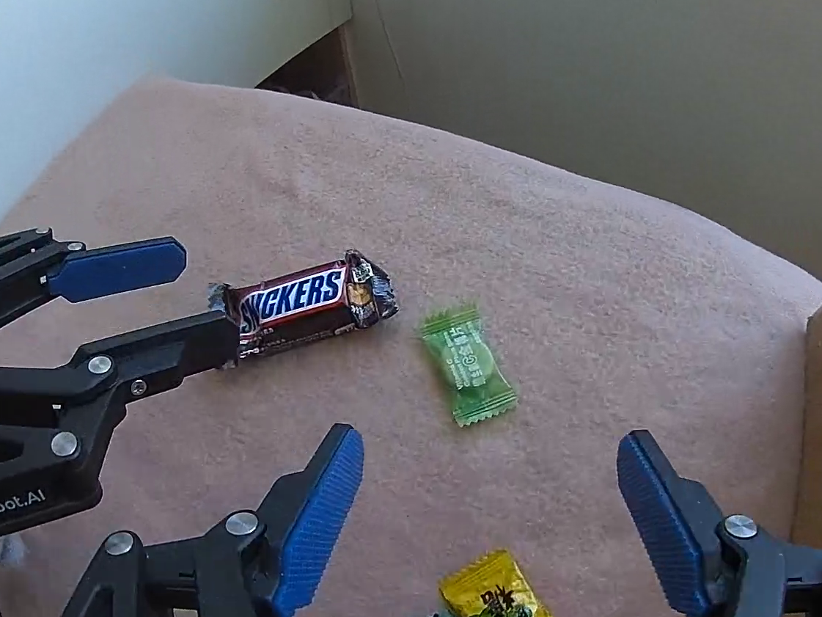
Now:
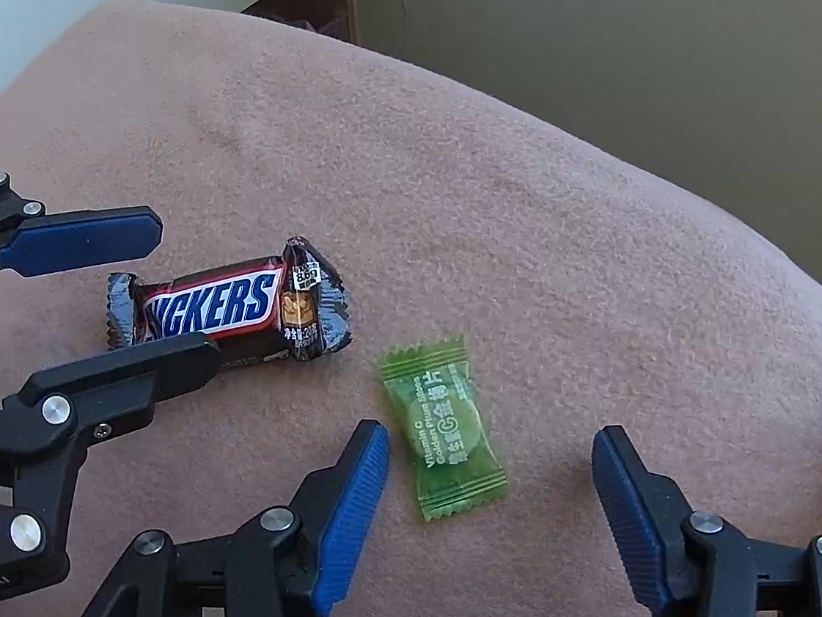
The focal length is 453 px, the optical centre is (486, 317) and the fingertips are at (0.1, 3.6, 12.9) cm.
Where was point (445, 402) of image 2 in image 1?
[467, 345]
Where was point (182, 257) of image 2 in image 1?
[263, 272]
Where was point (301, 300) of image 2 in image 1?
[360, 289]
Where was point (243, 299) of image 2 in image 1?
[320, 288]
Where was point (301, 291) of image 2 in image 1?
[359, 283]
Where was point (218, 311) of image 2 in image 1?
[302, 297]
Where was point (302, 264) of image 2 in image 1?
[358, 265]
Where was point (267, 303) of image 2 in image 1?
[338, 289]
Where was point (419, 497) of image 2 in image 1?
[454, 412]
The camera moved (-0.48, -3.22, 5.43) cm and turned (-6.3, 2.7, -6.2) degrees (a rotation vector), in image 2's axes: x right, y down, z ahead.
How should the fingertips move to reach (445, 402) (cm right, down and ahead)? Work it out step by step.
Match in image 1: (467, 345)
Lens distortion: small
Without the rotation = (467, 345) rotated by (6.3, -2.7, 6.2) degrees = (445, 292)
Shift in y = 292 - 402 = -110 px
Pixels from centre = 292 - 317 = -25 px
Depth = (focal length * move down - pixels from centre * move ahead) / shift = (453 * (-3.22) - (-25) * 5.43) / (-110) = (-1458.66 - (-135.75)) / (-110) = -1322.91 / (-110) = 12.0 cm
Right of the camera = (x - centre x) * depth / focal length = (445 - 486) * 12.0 / 453 = -1.1 cm
Down from the camera = (y - centre y) * depth / focal length = (402 - 317) * 12.0 / 453 = 2.3 cm
Offset = (right, down, depth) - fingertips = (-1.1, 2.3, 12.0) - (0.1, 3.6, 12.9) = (-1.2, -1.3, -0.9) cm
Would the fingertips close on that exact spot? maybe
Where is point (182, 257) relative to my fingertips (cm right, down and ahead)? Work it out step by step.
Match in image 1: (263, 272)
Lens distortion: noticeable, but triangulation still works here
Without the rotation = (263, 272) rotated by (6.3, -2.7, 6.2) degrees = (240, 193)
Shift in y = 193 - 257 = -64 px
Pixels from centre = 193 - 317 = -124 px
Depth = (focal length * move down - pixels from centre * move ahead) / shift = (453 * (-3.22) - (-124) * 5.43) / (-64) = (-1458.66 - (-673.32)) / (-64) = -785.34 / (-64) = 12.3 cm
Right of the camera ~ -9.9 cm
Down from the camera ~ -1.9 cm
Offset = (right, down, depth) - fingertips = (-9.9, -1.9, 12.3) - (0.1, 3.6, 12.9) = (-10.0, -5.5, -0.6) cm
Would the fingertips close on that exact spot? no
